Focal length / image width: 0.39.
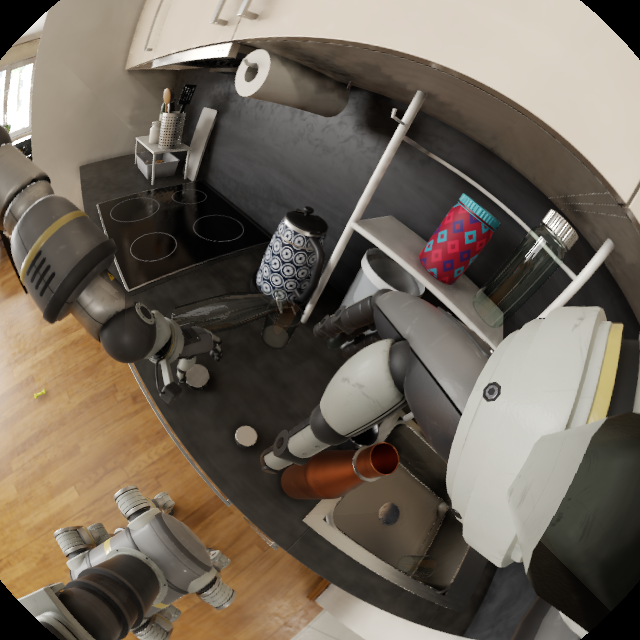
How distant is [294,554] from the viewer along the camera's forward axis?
11.32 inches

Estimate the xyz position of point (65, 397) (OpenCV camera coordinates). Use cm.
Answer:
(-146.3, 44.5, 83.7)

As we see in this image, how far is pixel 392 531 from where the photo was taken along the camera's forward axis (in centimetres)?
47.2

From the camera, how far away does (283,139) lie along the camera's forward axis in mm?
640

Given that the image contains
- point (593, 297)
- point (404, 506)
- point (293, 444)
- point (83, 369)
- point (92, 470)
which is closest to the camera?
point (293, 444)

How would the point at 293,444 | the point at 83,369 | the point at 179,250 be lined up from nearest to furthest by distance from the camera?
the point at 293,444, the point at 179,250, the point at 83,369

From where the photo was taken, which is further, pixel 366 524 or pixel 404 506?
pixel 404 506

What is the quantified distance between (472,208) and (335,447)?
49.7cm

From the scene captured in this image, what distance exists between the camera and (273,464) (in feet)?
0.351

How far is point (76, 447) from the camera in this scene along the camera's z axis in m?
0.727

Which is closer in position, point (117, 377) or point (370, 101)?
point (370, 101)

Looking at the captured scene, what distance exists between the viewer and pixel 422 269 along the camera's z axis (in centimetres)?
40.7

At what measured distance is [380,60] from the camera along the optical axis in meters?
0.184

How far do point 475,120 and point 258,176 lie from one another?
0.737 m

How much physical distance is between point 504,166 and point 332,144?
0.440 metres

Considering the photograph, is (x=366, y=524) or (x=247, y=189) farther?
(x=247, y=189)

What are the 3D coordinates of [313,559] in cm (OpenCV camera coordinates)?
(-1.1, 41.6, 28.9)

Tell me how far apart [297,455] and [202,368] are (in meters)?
0.409

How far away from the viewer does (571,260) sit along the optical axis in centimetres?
31.9

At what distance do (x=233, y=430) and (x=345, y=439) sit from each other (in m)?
0.390

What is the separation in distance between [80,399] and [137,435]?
43.6 cm

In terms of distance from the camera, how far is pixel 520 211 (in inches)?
14.27

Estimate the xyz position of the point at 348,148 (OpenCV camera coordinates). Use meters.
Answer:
(0.075, -0.449, 0.541)
